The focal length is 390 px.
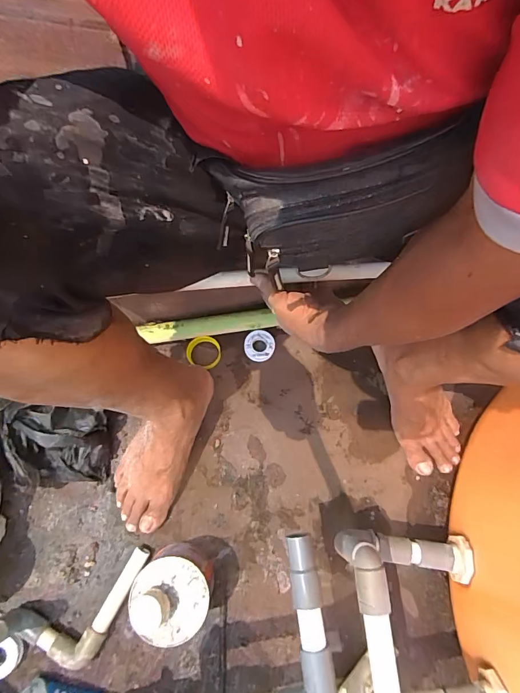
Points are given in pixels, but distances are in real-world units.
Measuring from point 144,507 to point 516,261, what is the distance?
55.9cm

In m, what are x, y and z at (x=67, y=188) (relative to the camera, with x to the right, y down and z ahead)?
(-0.130, -0.107, 0.264)

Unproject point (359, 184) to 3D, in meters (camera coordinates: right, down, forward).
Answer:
(0.069, -0.112, 0.270)

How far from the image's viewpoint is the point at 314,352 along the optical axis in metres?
0.68

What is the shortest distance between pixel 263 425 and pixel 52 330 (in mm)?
410

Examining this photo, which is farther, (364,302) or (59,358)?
(364,302)

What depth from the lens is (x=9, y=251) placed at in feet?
0.80

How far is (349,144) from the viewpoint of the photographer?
0.26 metres

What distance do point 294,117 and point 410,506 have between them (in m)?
0.61

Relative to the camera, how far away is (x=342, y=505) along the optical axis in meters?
0.62

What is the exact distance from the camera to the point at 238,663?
553 mm

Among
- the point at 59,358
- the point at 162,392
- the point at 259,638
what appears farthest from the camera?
the point at 259,638

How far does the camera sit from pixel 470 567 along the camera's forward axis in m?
0.50

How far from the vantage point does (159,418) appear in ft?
1.71

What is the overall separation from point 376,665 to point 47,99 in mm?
584

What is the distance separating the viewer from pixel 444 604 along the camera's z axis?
59.1 cm

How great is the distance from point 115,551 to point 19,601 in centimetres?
14.6

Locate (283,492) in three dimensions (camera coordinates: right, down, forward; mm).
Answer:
(37, 233, 623)

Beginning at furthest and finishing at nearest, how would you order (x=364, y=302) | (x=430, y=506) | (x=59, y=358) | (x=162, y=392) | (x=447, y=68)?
(x=430, y=506)
(x=162, y=392)
(x=364, y=302)
(x=59, y=358)
(x=447, y=68)

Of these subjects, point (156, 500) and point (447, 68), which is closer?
point (447, 68)

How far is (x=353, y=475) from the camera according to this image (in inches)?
25.01

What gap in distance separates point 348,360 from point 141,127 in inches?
19.39

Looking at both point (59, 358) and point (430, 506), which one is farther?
point (430, 506)
